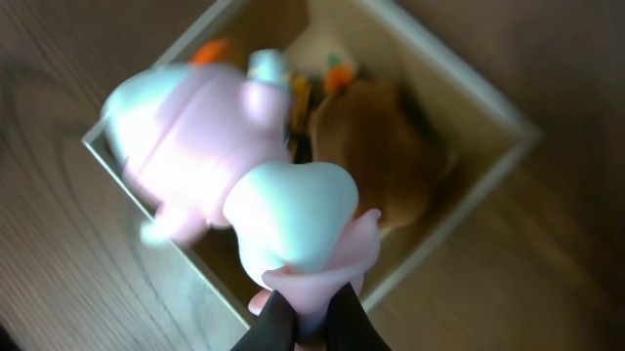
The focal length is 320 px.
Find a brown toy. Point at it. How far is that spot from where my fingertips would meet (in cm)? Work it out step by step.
Where the fingertips would meet: at (309, 290), depth: about 9.5 cm
Brown toy: at (365, 136), depth: about 19.3 cm
Forward = object depth - fingertip depth = 19.3 - 9.5 = 9.8 cm
Right of the fingertips: about 3.4 cm
Down from the fingertips: about -5.8 cm
Total distance = sqrt(forward^2 + right^2 + down^2) = sqrt(9.8^2 + 3.4^2 + (-5.8)^2) = 11.9 cm
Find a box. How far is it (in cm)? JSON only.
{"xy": [367, 28], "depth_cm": 21.6}
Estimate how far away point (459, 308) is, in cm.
25.0
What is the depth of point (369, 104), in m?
0.201
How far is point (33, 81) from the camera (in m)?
0.305
